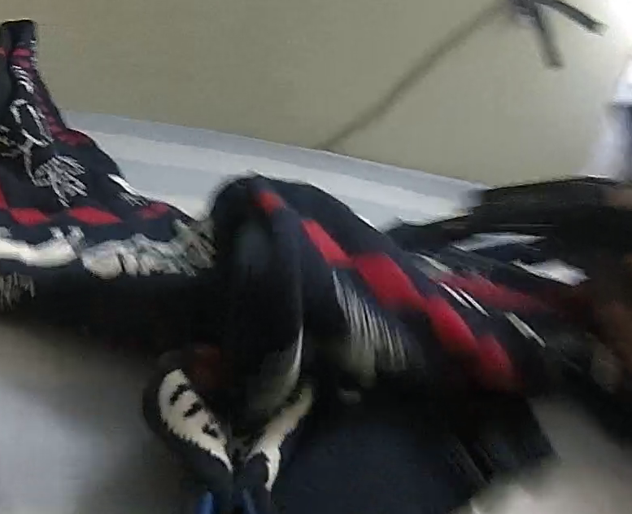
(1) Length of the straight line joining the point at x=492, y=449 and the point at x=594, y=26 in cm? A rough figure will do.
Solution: 70
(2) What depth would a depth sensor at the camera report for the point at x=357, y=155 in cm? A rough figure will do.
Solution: 74
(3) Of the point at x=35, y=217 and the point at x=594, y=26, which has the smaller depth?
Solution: point at x=35, y=217
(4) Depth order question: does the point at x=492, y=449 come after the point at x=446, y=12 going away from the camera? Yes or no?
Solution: No.
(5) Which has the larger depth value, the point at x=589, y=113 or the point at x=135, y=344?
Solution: point at x=589, y=113
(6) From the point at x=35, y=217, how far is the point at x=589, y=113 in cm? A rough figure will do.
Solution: 82
